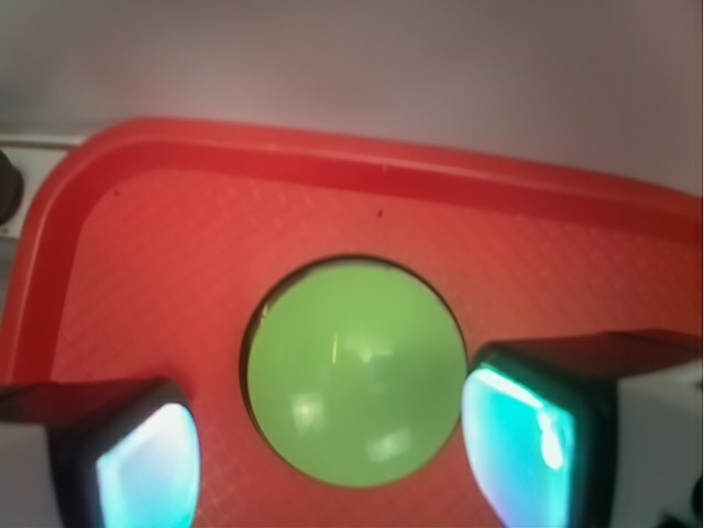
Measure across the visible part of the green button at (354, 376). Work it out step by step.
Real size: about 7.2 cm
Edge pixels: (338, 484), (373, 261)
Apparent size = sqrt((373 - 338)^2 + (484 - 261)^2) = 226 px
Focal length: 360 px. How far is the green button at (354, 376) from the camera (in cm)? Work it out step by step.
Depth = focal length * real size / apparent size = 360 * 7.2 / 226 = 11.5 cm
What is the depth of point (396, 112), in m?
0.136
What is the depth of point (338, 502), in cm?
13.9
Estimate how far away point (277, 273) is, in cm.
15.3
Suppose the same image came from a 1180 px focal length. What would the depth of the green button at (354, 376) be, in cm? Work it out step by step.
Depth = focal length * real size / apparent size = 1180 * 7.2 / 226 = 37.6 cm
